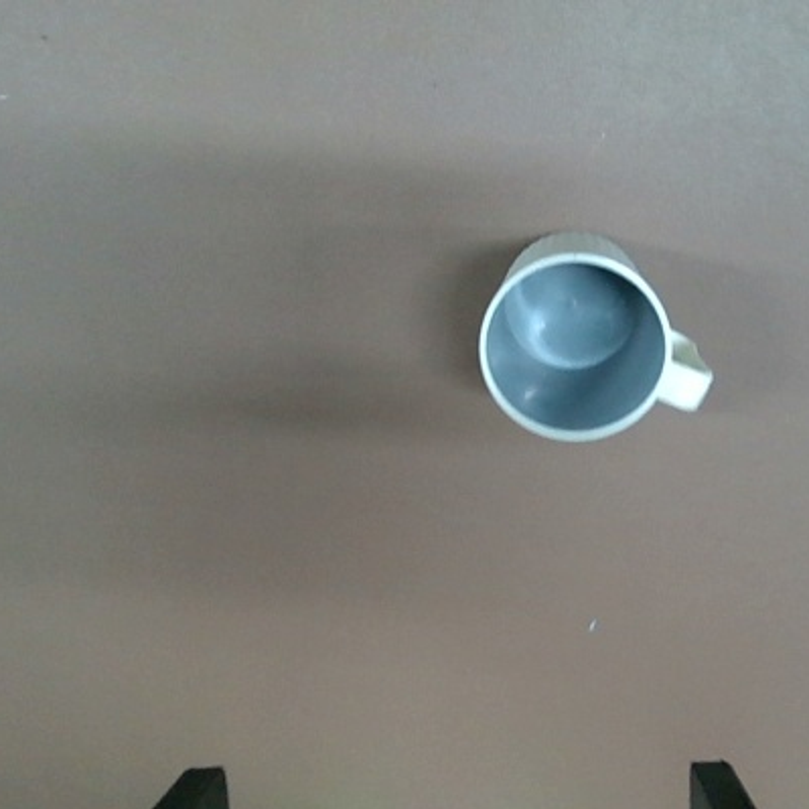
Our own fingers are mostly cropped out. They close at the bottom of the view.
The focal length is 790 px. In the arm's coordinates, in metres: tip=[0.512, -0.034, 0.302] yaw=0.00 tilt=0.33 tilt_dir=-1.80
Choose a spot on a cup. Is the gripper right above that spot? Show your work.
Cup: pixel (578, 349)
Where the gripper would land: (523, 411)
Gap right in the picture ≈ 0.027 m
Gap up in the picture ≈ 0.011 m
Picture right, in the arm's axes = (cos(yaw), sin(yaw)) = (cos(0.00), sin(0.00)) = (1.000, 0.000)
Picture up, in the arm's axes = (-sin(yaw), cos(yaw)) = (0.000, 1.000)
Move = gap right · picture right + gap up · picture up = 0.027 · (1.000, 0.000) + 0.011 · (0.000, 1.000) = (0.027, 0.011) m
Target = tip + move = (0.512, -0.034) + (0.027, 0.011) = (0.539, -0.023) m
Distance to move = √(0.027² + 0.011²) = 0.029 m
Lined up (within 0.02 m)? 0.029 ≥ 0.02, so no
